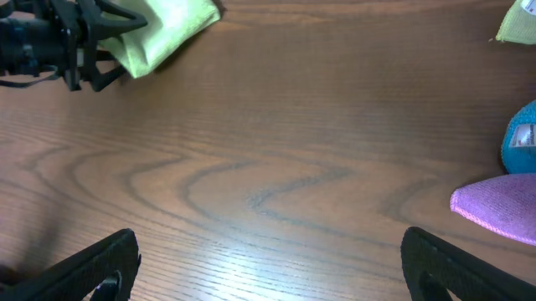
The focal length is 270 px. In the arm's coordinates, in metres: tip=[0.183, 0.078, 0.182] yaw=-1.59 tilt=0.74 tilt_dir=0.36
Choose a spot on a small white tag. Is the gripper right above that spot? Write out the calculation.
Small white tag: pixel (522, 140)
Spot straight below the gripper: (327, 229)
Error right in the picture ~ 0.168 m
Error up in the picture ~ 0.075 m
Picture right, in the arm's axes = (cos(yaw), sin(yaw)) = (cos(-1.59), sin(-1.59)) = (-0.019, -1.000)
Picture up, in the arm's axes = (-sin(yaw), cos(yaw)) = (1.000, -0.019)
Move = error right * picture right + error up * picture up = 0.168 * (-0.019, -1.000) + 0.075 * (1.000, -0.019) = (0.072, -0.169) m
New position = tip + move = (0.183, 0.078) + (0.072, -0.169) = (0.255, -0.091) m
Distance to move = sqrt(0.072**2 + (-0.169)**2) = 0.184 m
Lined up (within 0.02 m)? 0.184 >= 0.02, so no
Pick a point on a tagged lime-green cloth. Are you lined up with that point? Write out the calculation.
Tagged lime-green cloth: pixel (177, 17)
Spot straight below the gripper: (327, 229)
Error right in the picture ~ -0.177 m
Error up in the picture ~ 0.269 m
Picture right, in the arm's axes = (cos(yaw), sin(yaw)) = (cos(-1.59), sin(-1.59)) = (-0.019, -1.000)
Picture up, in the arm's axes = (-sin(yaw), cos(yaw)) = (1.000, -0.019)
Move = error right * picture right + error up * picture up = -0.177 * (-0.019, -1.000) + 0.269 * (1.000, -0.019) = (0.272, 0.172) m
New position = tip + move = (0.183, 0.078) + (0.272, 0.172) = (0.455, 0.250) m
Distance to move = sqrt(0.272**2 + 0.172**2) = 0.322 m
Lined up (within 0.02 m)? 0.322 >= 0.02, so no
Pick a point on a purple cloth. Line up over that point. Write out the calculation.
Purple cloth: pixel (494, 201)
Spot straight below the gripper: (327, 229)
Error right in the picture ~ 0.137 m
Error up in the picture ~ 0.024 m
Picture right, in the arm's axes = (cos(yaw), sin(yaw)) = (cos(-1.59), sin(-1.59)) = (-0.019, -1.000)
Picture up, in the arm's axes = (-sin(yaw), cos(yaw)) = (1.000, -0.019)
Move = error right * picture right + error up * picture up = 0.137 * (-0.019, -1.000) + 0.024 * (1.000, -0.019) = (0.021, -0.137) m
New position = tip + move = (0.183, 0.078) + (0.021, -0.137) = (0.204, -0.059) m
Distance to move = sqrt(0.021**2 + (-0.137)**2) = 0.139 m
Lined up before the move (within 0.02 m)? 0.139 >= 0.02, so no
